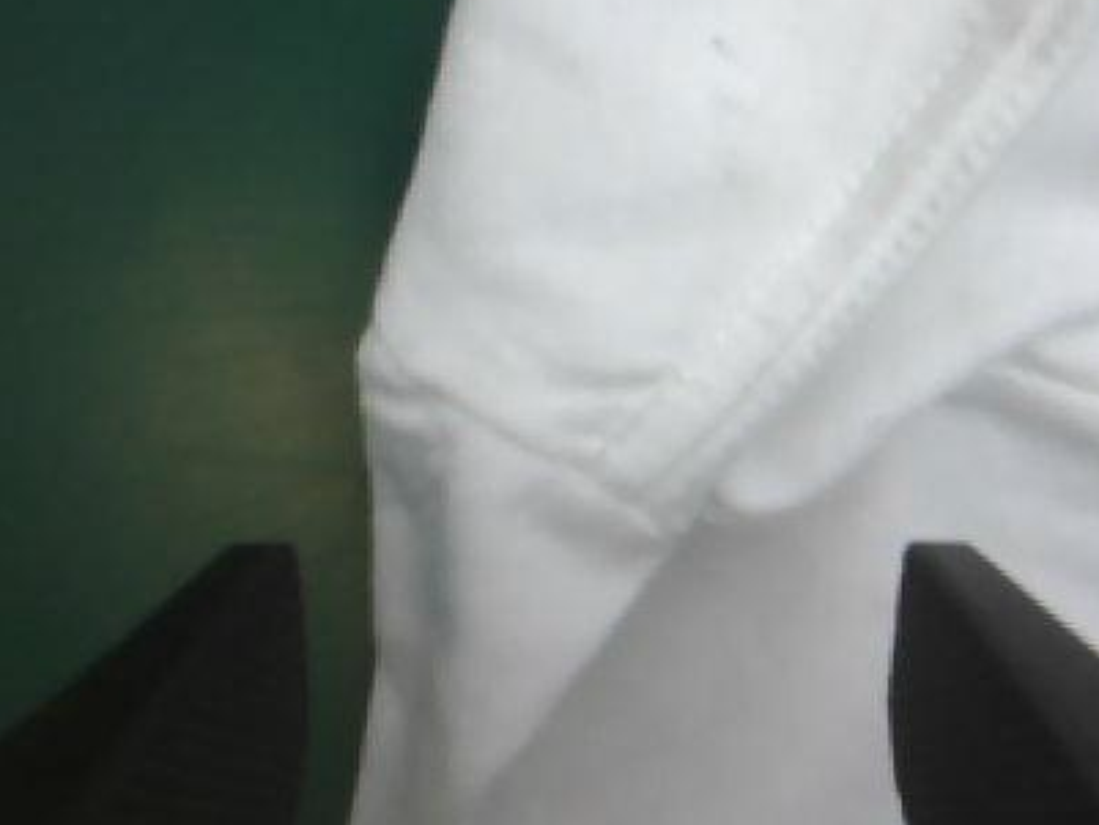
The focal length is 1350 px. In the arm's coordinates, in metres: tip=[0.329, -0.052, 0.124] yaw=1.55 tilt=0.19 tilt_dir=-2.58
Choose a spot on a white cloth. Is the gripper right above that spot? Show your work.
White cloth: pixel (955, 138)
Going straight down, the gripper lands at: (631, 543)
Error right in the picture ≈ 0.032 m
Error up in the picture ≈ 0.042 m
Picture right, in the arm's axes = (cos(yaw), sin(yaw)) = (cos(1.55), sin(1.55)) = (0.021, 1.000)
Picture up, in the arm's axes = (-sin(yaw), cos(yaw)) = (-1.000, 0.021)
Move = error right × picture right + error up × picture up = 0.032 × (0.021, 1.000) + 0.042 × (-1.000, 0.021) = (-0.041, 0.033) m
New position = tip + move = (0.329, -0.052) + (-0.041, 0.033) = (0.288, -0.019) m
Length of the move = √((-0.041)² + 0.033²) = 0.053 m
Lined up (within 0.02 m)? 0.053 ≥ 0.02, so no
